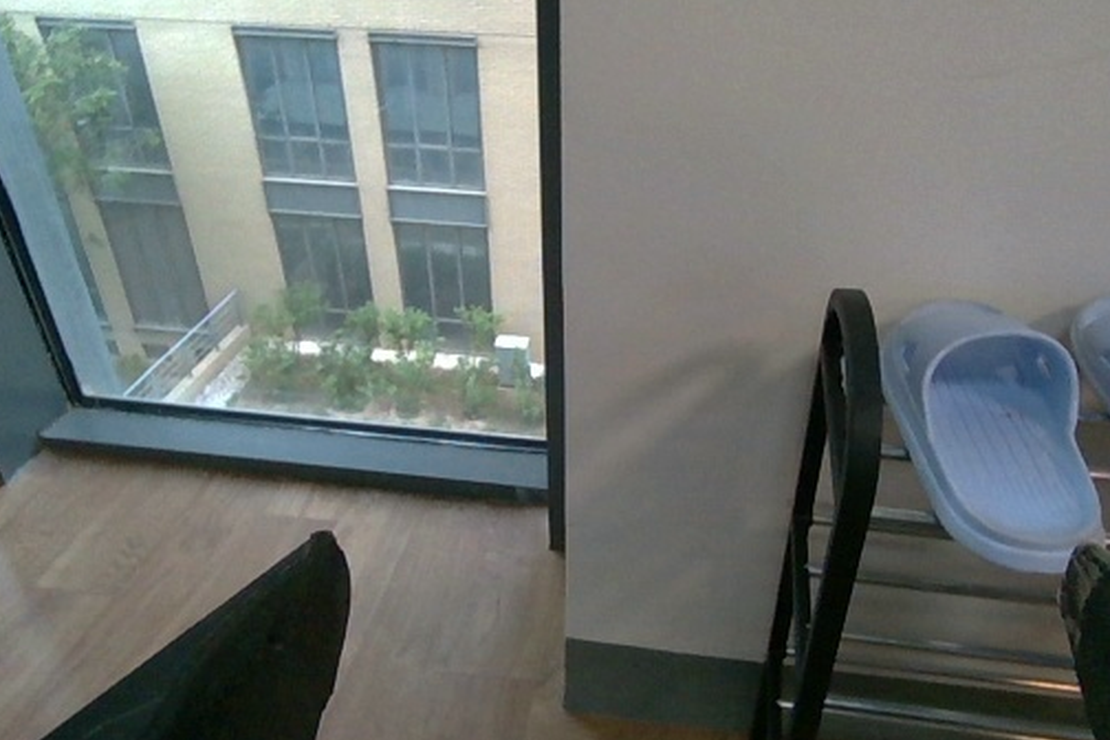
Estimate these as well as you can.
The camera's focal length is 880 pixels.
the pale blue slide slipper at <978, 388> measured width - 91mm
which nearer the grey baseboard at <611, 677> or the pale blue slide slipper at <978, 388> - the pale blue slide slipper
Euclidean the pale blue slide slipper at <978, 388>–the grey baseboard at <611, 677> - 460mm
